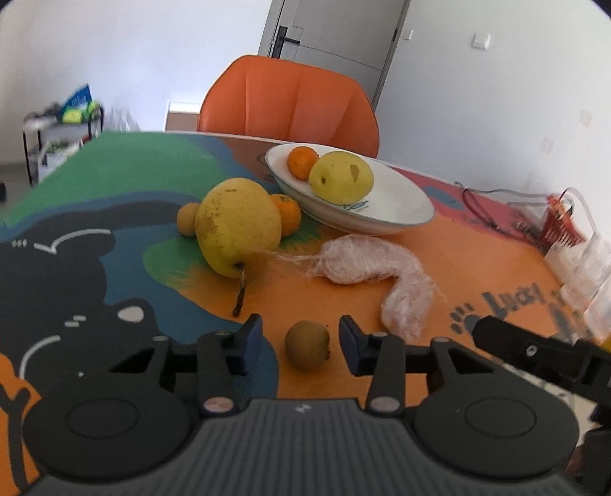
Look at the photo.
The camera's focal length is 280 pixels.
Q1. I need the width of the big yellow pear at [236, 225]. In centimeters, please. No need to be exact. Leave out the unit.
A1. 6

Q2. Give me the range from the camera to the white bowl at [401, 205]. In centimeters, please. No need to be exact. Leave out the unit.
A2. 34

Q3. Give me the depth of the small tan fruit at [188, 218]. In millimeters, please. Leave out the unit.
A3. 212

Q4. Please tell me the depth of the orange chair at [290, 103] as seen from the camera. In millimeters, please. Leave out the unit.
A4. 692

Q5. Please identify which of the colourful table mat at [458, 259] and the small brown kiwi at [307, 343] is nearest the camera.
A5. small brown kiwi

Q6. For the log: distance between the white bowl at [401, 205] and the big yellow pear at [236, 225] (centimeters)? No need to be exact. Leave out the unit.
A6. 24

